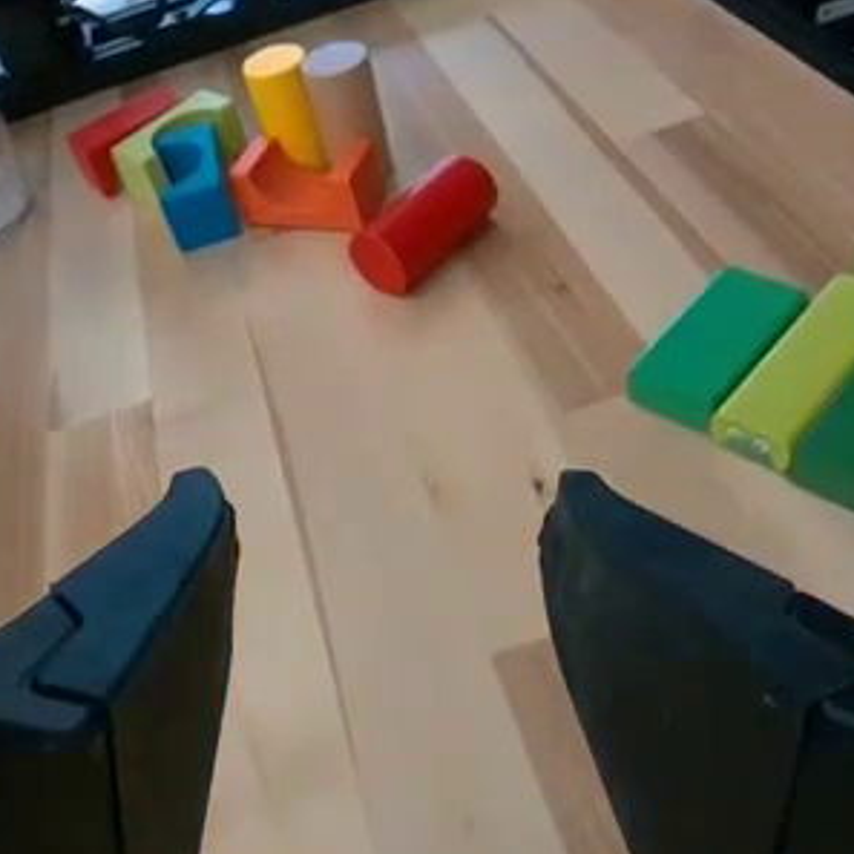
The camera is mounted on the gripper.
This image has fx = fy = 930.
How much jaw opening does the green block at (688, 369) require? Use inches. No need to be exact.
1

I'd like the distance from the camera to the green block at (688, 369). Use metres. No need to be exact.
0.29

